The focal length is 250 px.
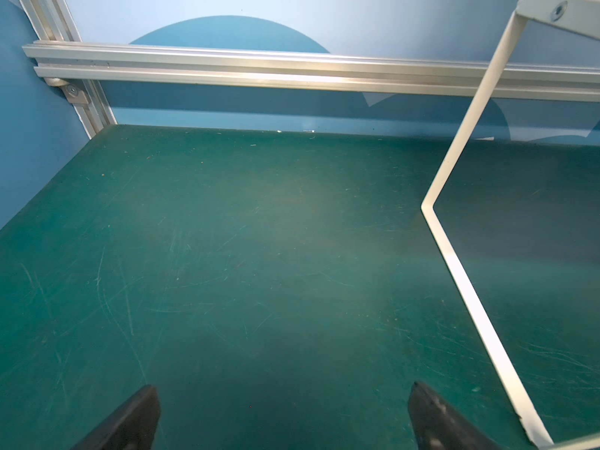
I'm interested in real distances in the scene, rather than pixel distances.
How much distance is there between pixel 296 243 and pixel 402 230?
0.355 ft

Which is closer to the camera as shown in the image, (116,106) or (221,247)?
(221,247)

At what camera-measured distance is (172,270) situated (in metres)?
0.204

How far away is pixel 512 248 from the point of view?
25.3 cm

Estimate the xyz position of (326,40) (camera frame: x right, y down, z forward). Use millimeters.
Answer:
(33, -221, 343)

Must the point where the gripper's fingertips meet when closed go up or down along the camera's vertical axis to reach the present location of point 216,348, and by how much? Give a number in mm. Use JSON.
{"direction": "down", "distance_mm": 23}

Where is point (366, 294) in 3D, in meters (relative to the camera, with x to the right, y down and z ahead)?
(0.053, 0.053, 0.204)

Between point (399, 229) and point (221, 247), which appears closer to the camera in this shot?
point (221, 247)

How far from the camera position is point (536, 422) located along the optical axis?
5.99 inches

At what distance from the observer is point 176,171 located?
29.8 centimetres

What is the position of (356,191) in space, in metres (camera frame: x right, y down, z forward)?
(0.063, -0.034, 0.295)

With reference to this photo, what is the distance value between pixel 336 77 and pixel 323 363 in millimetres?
300

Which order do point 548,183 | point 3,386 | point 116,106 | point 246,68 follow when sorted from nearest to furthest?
point 3,386
point 246,68
point 548,183
point 116,106

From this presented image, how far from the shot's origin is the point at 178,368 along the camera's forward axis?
15.3 cm

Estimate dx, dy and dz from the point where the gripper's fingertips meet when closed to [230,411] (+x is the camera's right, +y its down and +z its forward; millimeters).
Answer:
(-35, 47, 49)

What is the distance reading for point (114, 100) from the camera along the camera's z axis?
35.8 centimetres

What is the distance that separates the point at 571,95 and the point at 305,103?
13.12 inches

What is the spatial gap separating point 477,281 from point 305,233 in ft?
0.498

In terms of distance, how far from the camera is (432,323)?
0.192 meters

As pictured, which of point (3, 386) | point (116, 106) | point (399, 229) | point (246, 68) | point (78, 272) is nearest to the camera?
point (3, 386)

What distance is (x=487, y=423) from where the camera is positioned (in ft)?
0.494

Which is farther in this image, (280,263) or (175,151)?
(175,151)

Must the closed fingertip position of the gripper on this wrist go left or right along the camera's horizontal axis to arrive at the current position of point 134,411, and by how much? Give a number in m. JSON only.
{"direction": "left", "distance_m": 0.044}

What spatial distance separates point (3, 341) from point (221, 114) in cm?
33.0

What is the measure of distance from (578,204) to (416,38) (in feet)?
0.869

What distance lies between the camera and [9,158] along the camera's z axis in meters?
0.261

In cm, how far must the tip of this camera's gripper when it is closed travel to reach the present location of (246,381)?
7.6
